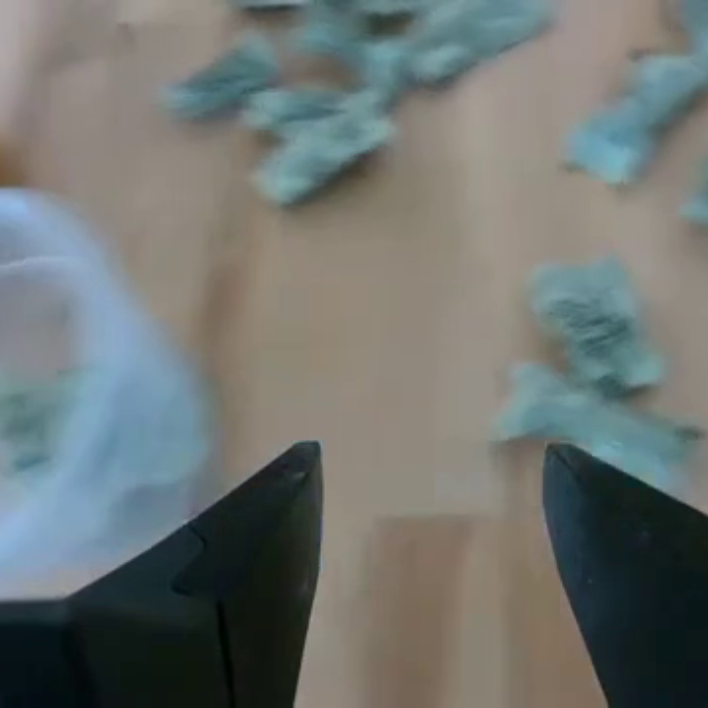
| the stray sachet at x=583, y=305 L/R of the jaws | right |
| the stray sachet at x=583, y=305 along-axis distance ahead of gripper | 102mm |
